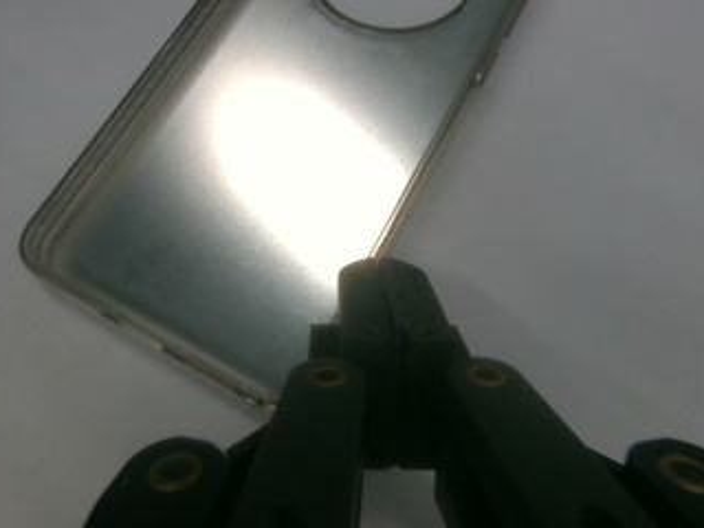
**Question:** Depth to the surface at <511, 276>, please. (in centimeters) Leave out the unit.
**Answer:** 11.8

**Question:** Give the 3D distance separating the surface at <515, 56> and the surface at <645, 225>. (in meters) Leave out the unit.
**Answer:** 0.059

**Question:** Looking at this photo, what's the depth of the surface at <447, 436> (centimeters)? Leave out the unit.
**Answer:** 6.8

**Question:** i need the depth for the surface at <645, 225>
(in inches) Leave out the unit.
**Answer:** 4.8

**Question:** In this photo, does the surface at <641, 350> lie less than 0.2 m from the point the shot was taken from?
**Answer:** yes

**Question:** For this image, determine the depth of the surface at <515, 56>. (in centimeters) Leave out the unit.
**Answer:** 13.8

